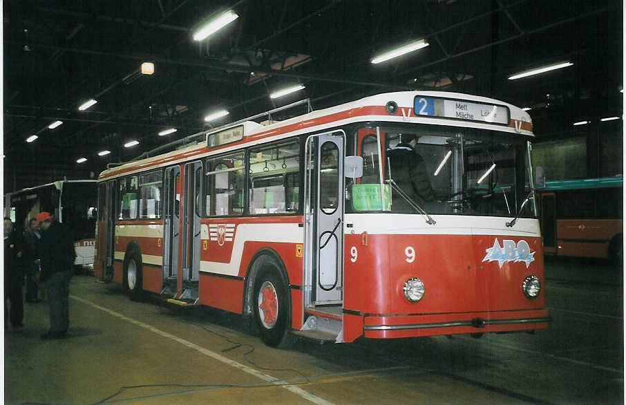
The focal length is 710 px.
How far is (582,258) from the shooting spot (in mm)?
27016

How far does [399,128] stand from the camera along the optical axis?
7.77m

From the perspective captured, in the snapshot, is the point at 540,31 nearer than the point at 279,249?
No

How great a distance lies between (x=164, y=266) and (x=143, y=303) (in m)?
1.66

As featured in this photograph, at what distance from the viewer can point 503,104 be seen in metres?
8.31

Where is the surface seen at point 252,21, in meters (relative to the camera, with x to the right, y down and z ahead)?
(-1.64, -4.91, 19.19)

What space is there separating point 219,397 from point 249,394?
0.29 metres

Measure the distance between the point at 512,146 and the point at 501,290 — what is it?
1735 millimetres

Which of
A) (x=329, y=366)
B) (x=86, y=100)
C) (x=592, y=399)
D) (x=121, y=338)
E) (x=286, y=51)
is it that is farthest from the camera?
(x=86, y=100)

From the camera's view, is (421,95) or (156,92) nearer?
(421,95)

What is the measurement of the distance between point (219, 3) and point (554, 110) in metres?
13.9

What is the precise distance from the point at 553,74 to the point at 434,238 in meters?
20.3

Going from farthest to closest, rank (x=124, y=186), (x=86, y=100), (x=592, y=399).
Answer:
1. (x=86, y=100)
2. (x=124, y=186)
3. (x=592, y=399)

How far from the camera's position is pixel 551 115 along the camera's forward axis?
25.4m

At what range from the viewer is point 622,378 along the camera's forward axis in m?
7.59

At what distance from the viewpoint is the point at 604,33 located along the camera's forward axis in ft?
60.4

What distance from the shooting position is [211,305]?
11.3m

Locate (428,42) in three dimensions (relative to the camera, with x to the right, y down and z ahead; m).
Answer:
(3.17, -4.38, 19.39)

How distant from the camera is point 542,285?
8.14 metres

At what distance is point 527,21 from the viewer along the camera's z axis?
62.4 ft

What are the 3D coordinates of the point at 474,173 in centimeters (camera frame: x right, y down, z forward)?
(185, -34, 810)

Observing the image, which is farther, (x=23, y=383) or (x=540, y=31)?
(x=540, y=31)

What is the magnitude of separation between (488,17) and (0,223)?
15915mm
